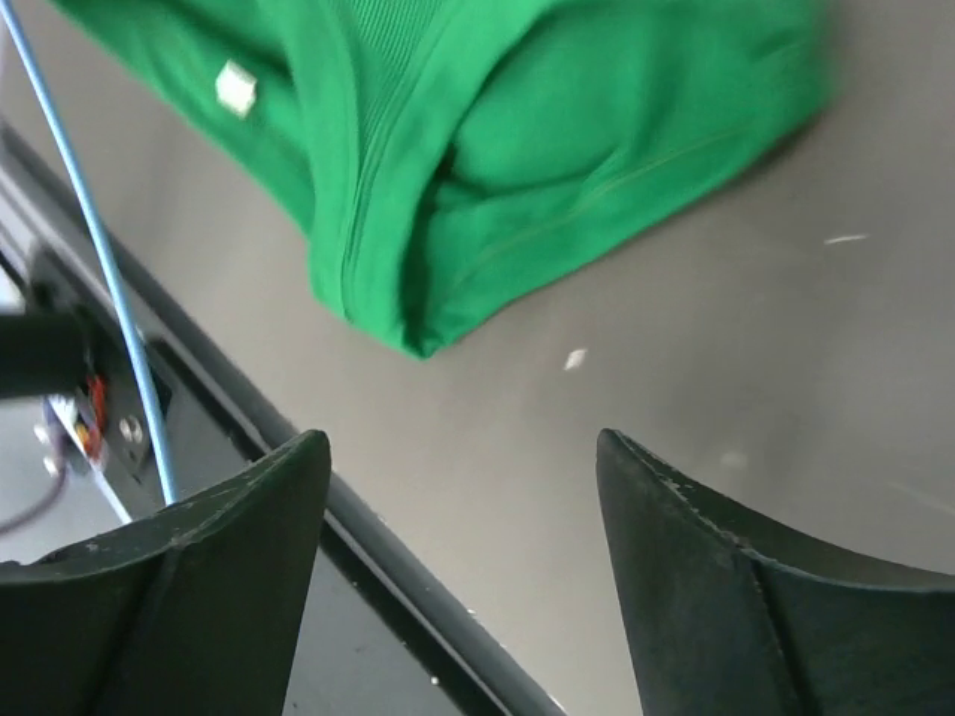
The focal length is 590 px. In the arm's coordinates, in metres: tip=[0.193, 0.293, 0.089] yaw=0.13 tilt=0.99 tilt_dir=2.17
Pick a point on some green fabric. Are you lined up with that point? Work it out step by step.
Green fabric: pixel (458, 149)
Where the gripper would land if lowered vertically: (579, 414)
Offset right in the picture ≈ -0.026 m
Offset up in the picture ≈ 0.088 m
Picture right, in the arm's axes = (cos(yaw), sin(yaw)) = (cos(0.13), sin(0.13)) = (0.992, 0.130)
Picture up, in the arm's axes = (-sin(yaw), cos(yaw)) = (-0.130, 0.992)
Move = offset right × picture right + offset up × picture up = -0.026 × (0.992, 0.130) + 0.088 × (-0.130, 0.992) = (-0.037, 0.084) m
Goal = tip + move = (0.193, 0.293) + (-0.037, 0.084) = (0.156, 0.377) m
Length of the move = √((-0.037)² + 0.084²) = 0.092 m
Lined up (within 0.02 m)? 0.092 ≥ 0.02, so no
